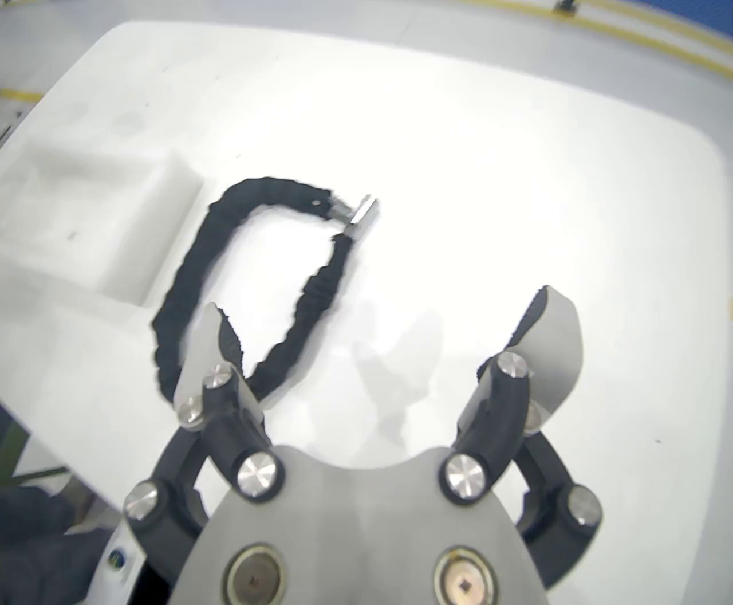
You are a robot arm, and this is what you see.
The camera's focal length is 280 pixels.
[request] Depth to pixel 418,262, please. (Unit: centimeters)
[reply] Around 25.5cm
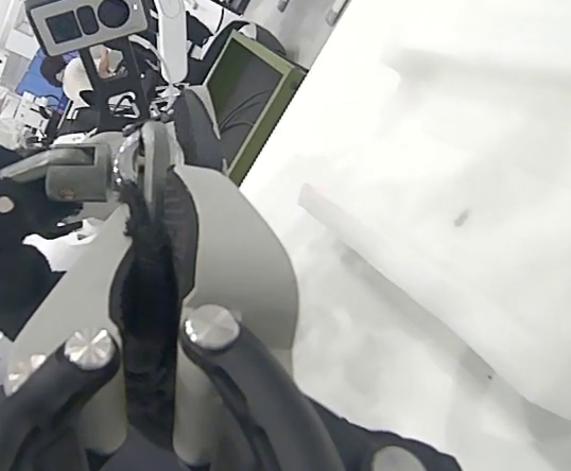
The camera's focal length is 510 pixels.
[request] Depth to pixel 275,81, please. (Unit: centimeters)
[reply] Around 78.9cm
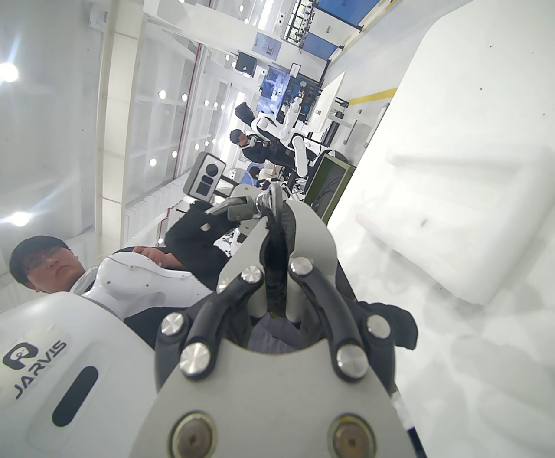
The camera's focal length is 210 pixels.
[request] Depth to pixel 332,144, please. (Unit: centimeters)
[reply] Around 320.1cm
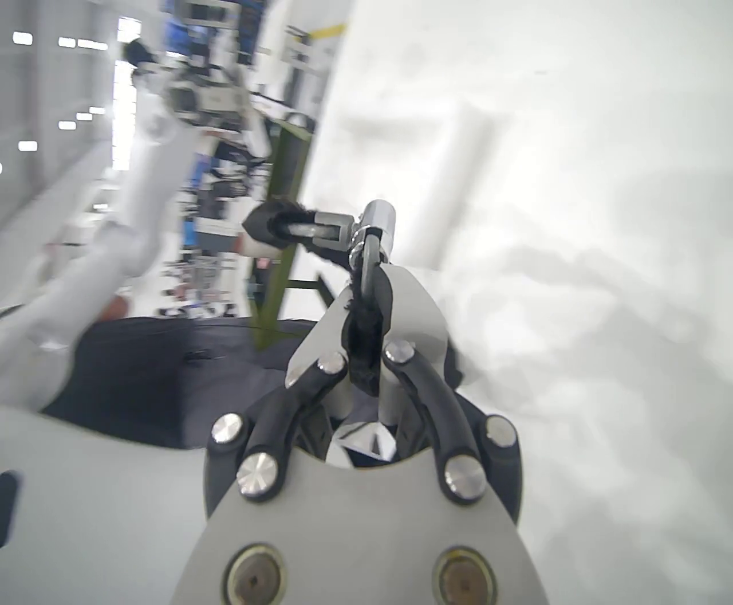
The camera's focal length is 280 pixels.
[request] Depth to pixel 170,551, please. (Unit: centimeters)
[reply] Around 27.3cm
